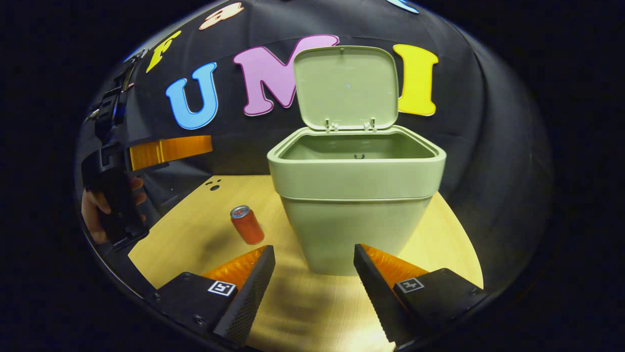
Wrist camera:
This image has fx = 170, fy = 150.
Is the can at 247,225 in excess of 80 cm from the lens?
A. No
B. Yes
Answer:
A
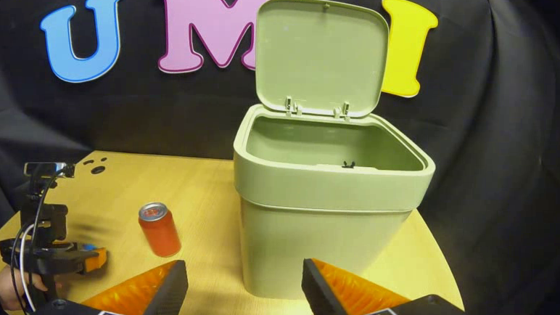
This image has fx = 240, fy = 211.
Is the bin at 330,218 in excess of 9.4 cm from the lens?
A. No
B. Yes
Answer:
B
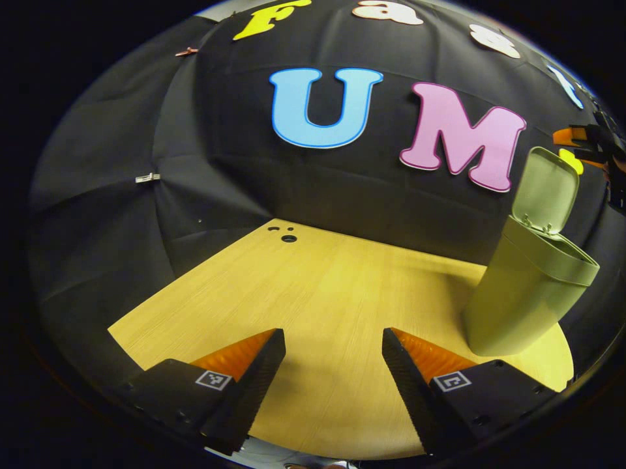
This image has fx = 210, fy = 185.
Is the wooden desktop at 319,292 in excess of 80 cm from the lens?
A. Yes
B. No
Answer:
B
